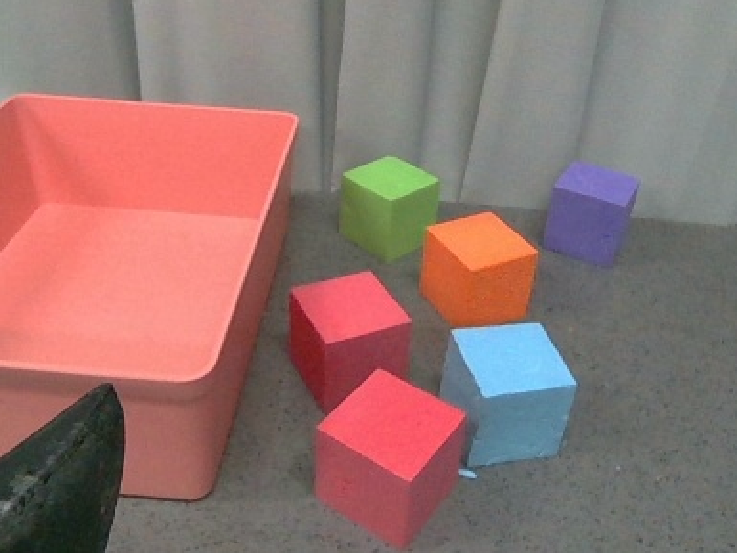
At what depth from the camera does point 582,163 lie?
26.70 inches

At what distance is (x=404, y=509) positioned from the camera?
15.39 inches

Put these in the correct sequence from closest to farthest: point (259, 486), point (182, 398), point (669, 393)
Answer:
point (182, 398) < point (259, 486) < point (669, 393)

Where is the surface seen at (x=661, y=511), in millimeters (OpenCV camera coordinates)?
(170, 137, 443)

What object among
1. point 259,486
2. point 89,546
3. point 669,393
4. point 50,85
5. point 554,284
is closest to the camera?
point 89,546

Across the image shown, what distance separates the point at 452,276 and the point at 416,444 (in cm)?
18.6

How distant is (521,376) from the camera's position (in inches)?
17.41

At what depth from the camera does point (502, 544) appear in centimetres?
41.8

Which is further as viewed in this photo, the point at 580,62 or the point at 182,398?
the point at 580,62

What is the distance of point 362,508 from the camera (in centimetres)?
41.2

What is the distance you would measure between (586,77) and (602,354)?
0.843 ft

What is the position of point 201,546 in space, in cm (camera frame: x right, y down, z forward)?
(-8.9, 14.4, 40.6)

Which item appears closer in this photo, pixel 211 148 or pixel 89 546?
pixel 89 546

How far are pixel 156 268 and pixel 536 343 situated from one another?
31.5 cm

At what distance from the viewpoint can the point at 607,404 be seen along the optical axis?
1.694ft

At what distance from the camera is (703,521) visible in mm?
438

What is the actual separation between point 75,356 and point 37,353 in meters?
0.027

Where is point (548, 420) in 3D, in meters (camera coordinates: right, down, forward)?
(0.107, 0.085, 0.453)

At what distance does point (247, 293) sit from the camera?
0.457 meters

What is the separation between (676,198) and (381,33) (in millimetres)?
316

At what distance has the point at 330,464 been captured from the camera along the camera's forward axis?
0.411m

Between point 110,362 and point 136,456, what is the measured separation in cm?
13.6

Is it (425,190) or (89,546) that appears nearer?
(89,546)
